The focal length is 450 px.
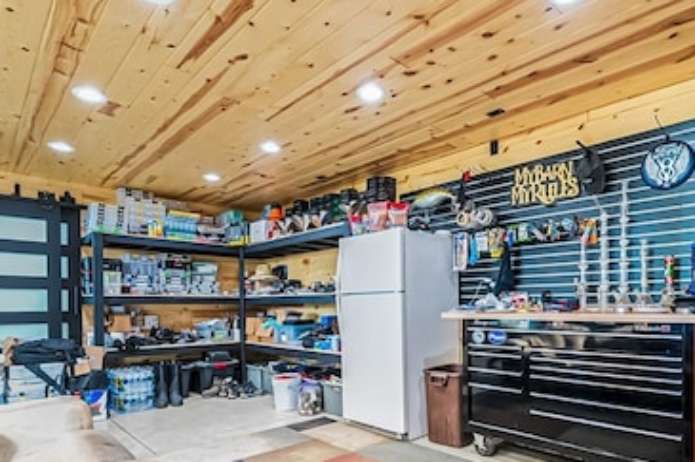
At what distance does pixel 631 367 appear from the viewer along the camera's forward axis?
7.12ft

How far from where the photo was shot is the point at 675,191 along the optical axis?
262cm

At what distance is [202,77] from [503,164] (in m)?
2.24

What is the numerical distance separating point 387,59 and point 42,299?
4237 millimetres

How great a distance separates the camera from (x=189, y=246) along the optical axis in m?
5.53

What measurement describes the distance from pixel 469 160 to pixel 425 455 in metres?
2.40

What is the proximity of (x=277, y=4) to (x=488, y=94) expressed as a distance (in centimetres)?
142

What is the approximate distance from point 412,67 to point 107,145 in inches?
104

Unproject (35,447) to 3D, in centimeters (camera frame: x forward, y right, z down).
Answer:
(182, -119, 85)

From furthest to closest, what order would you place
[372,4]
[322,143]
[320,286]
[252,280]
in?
1. [252,280]
2. [320,286]
3. [322,143]
4. [372,4]

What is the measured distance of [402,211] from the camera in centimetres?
386

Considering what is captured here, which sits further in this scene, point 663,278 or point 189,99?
point 189,99

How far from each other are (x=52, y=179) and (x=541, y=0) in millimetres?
4822

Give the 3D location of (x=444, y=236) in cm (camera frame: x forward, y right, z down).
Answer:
(379, 85, 7)

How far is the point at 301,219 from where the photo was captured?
499cm

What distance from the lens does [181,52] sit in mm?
2563

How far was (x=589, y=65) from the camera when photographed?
8.25 feet

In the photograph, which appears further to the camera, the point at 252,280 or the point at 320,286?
the point at 252,280

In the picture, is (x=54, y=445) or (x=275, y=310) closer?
(x=54, y=445)

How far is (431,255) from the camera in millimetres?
3648

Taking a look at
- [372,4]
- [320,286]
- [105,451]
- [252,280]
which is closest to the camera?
[105,451]

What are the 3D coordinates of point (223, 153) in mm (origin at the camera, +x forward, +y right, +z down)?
(4126, -1003, -624)

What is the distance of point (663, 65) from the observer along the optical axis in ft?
8.09
